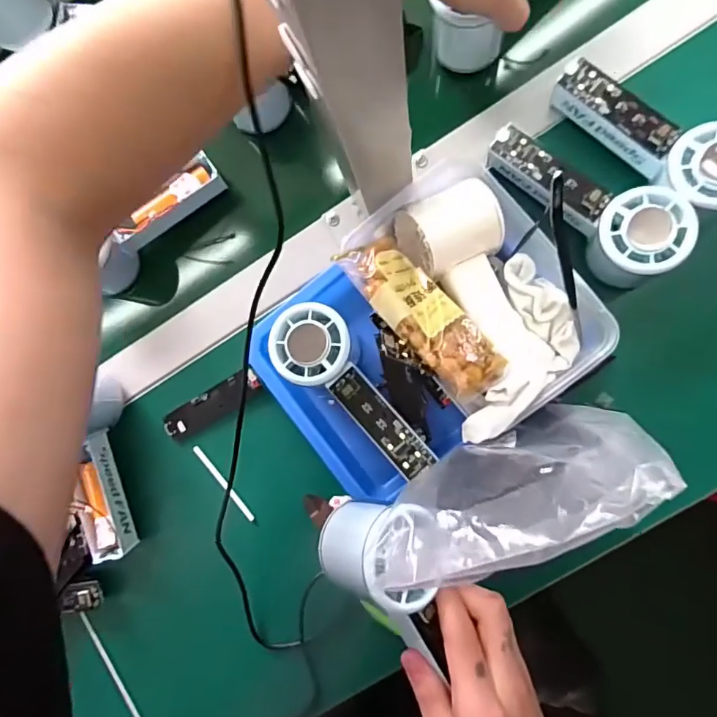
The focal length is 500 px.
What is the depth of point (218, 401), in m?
0.407
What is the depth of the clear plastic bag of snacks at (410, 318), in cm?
33.1
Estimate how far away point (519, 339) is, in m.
0.319
